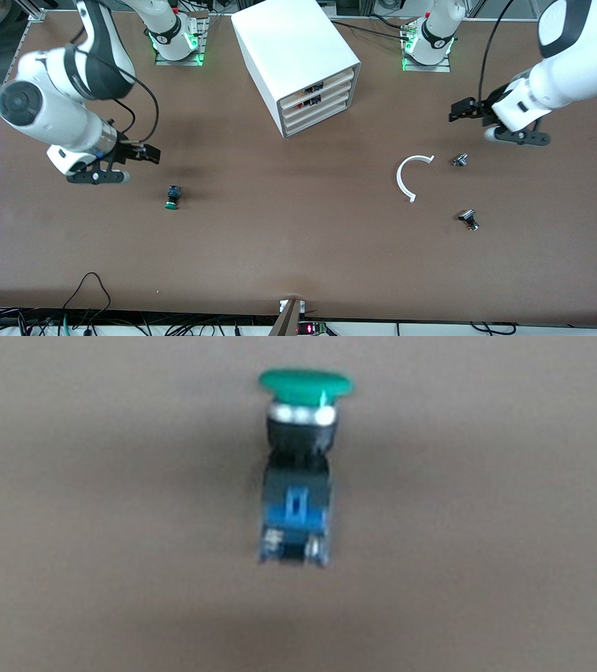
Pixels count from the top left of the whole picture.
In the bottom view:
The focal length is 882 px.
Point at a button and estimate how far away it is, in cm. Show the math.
Location: (300, 471)
Edge pixels: (286, 560), (307, 371)
Span in the image = √((307 − 286)² + (560 − 371)²) = 190 px
Actual span ≈ 7.9 cm
Distance from the camera = focal length × actual span ÷ span in the image = 882 × 7.9 ÷ 190 = 36.7 cm
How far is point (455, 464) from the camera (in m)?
0.39
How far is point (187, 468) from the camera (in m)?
0.40
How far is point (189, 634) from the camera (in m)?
0.41
